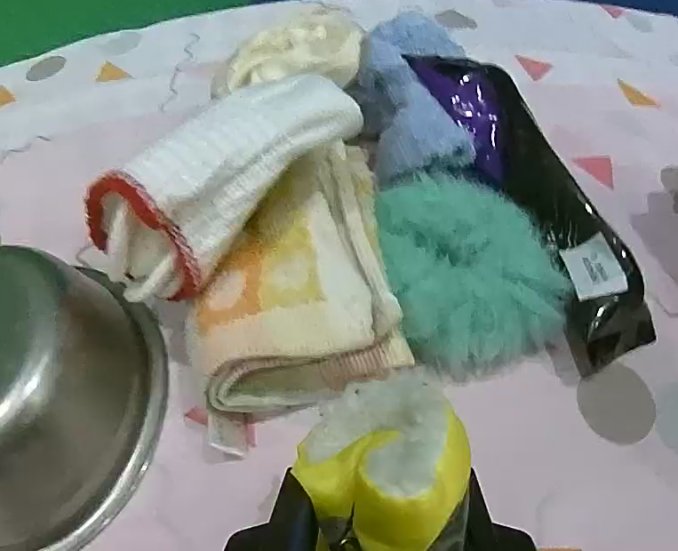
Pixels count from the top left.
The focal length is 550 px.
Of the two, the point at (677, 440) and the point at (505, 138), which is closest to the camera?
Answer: The point at (677, 440).
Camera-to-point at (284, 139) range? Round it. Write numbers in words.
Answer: Fifteen centimetres.
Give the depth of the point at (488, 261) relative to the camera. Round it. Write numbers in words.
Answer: Eighteen centimetres.
